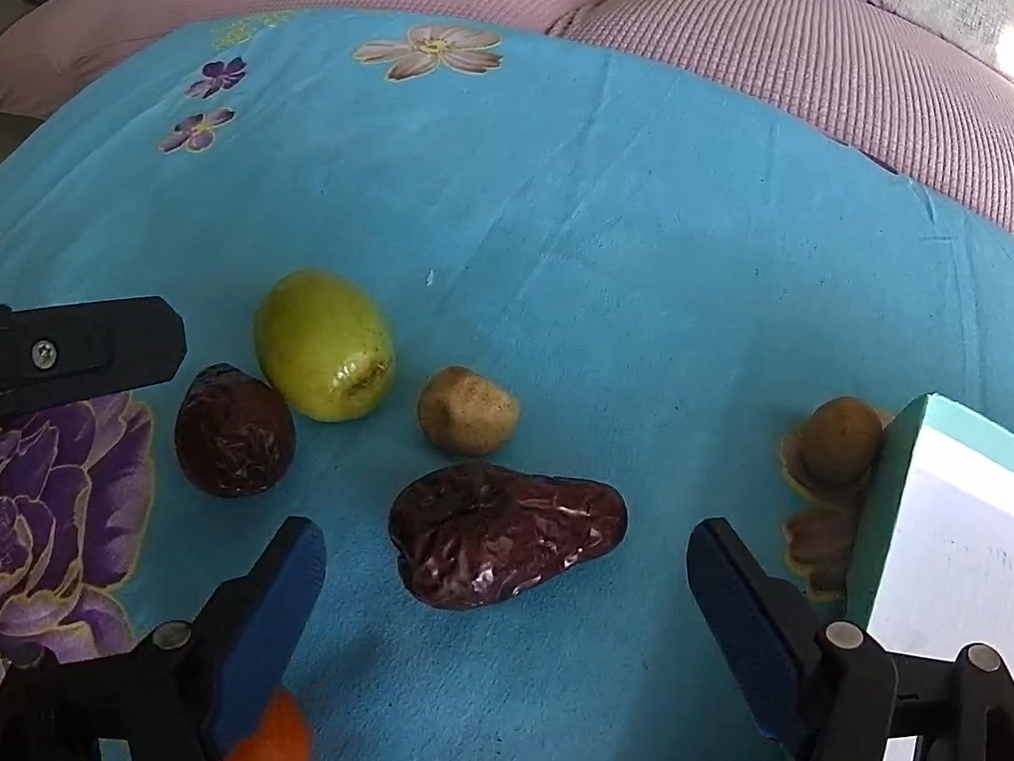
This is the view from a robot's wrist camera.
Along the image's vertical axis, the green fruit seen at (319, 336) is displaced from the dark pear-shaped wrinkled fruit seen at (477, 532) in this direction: up.
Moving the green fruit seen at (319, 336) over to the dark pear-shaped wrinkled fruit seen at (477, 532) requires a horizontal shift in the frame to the right.
